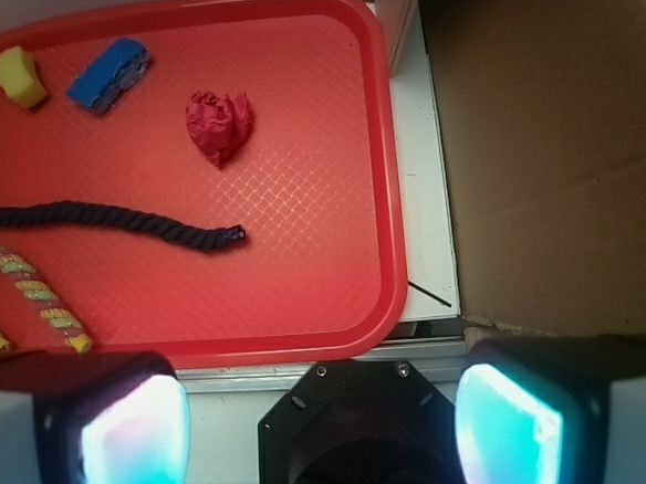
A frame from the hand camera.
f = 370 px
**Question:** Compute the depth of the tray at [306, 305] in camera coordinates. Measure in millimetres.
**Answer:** 294 millimetres

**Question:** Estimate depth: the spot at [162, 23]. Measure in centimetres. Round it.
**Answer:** 31 centimetres

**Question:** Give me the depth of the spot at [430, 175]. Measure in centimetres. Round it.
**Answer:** 31 centimetres

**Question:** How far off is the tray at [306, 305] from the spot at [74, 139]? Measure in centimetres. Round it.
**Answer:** 25 centimetres

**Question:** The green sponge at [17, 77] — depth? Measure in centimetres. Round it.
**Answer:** 29 centimetres

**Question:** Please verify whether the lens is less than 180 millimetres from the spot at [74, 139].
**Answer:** No

